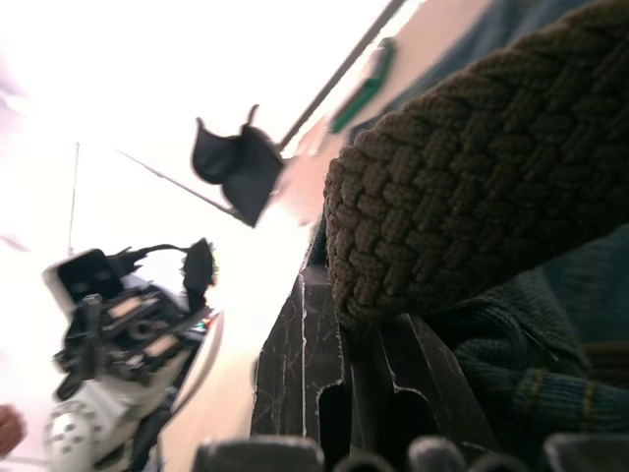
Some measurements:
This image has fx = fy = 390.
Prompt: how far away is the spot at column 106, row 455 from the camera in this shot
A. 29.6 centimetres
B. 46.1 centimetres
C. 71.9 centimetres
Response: A. 29.6 centimetres

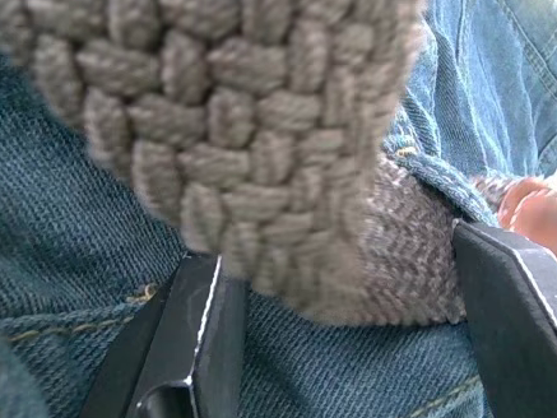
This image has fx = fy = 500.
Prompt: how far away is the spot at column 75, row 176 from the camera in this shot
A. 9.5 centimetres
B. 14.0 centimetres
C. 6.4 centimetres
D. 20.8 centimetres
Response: A. 9.5 centimetres

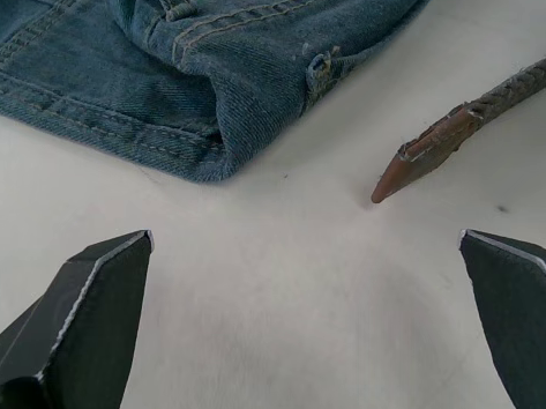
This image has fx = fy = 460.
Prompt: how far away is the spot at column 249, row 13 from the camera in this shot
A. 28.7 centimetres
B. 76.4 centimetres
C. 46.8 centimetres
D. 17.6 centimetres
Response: D. 17.6 centimetres

